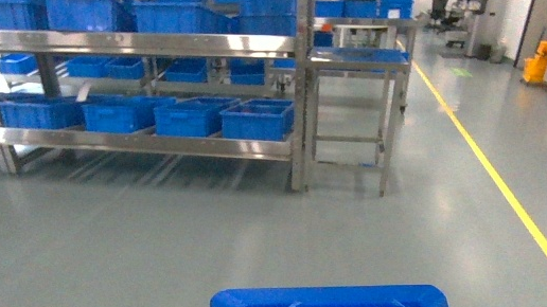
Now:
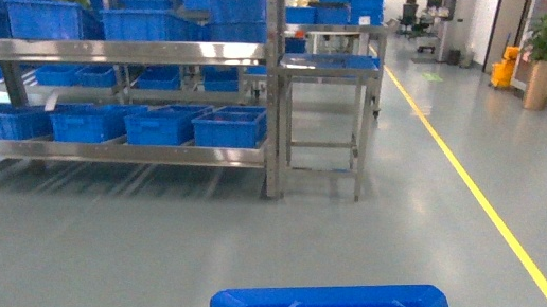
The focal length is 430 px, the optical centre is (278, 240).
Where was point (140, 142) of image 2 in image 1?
[168, 133]
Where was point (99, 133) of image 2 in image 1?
[128, 124]
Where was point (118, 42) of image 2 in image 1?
[149, 35]
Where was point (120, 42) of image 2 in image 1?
[151, 35]
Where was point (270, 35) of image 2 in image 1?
[300, 28]
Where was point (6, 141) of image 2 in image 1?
[40, 130]
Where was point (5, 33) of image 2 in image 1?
[43, 25]
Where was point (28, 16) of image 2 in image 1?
[64, 8]
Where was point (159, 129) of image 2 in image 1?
[187, 121]
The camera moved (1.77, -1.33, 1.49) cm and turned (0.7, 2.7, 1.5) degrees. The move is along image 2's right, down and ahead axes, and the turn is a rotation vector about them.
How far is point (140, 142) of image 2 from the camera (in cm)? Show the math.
Same point in image 1: (168, 133)
Lens distortion: small
Without the rotation = (168, 133) rotated by (-0.7, -2.7, -1.5) degrees = (144, 140)
Disparity in x = 144 − 140 = 4 px, too small to triangulate
Estimated depth ≈ 241.0 cm
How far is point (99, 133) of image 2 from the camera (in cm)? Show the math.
Same point in image 1: (128, 124)
Lens distortion: small
Without the rotation = (128, 124) rotated by (-0.7, -2.7, -1.5) degrees = (102, 132)
Disparity in x = 102 − 99 = 3 px, too small to triangulate
Estimated depth ≈ 243.7 cm
